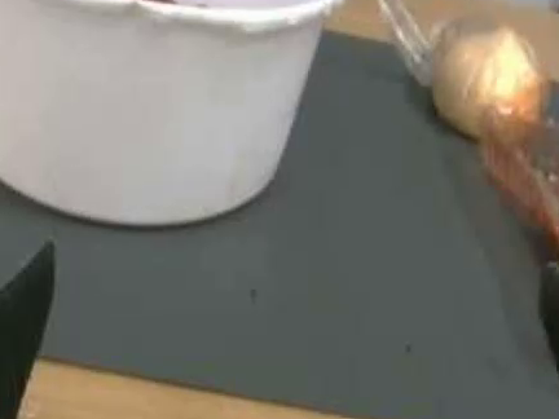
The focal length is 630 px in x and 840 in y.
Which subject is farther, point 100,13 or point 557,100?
point 557,100

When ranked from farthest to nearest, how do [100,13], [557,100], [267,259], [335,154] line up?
1. [557,100]
2. [335,154]
3. [267,259]
4. [100,13]

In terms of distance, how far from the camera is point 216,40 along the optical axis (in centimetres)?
27.9

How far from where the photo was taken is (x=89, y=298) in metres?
0.277

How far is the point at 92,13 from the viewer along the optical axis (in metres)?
0.261

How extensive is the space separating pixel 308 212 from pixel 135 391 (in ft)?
0.487

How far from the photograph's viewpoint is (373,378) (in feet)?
0.913

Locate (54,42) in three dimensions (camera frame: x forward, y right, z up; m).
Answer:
(0.269, -0.096, 0.053)

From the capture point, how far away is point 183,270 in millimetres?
303

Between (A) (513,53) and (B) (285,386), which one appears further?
(A) (513,53)

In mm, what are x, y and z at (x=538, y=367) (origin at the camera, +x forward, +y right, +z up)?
(307, 125, -58)

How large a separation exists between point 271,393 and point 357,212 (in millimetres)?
138

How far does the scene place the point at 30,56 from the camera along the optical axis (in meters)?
0.275

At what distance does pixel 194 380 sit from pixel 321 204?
0.141m

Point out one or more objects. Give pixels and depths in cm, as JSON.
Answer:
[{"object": "bowl", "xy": [123, 36], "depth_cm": 26.7}]

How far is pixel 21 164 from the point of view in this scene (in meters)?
0.308

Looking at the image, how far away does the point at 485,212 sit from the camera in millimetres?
408

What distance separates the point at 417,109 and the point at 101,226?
282 millimetres
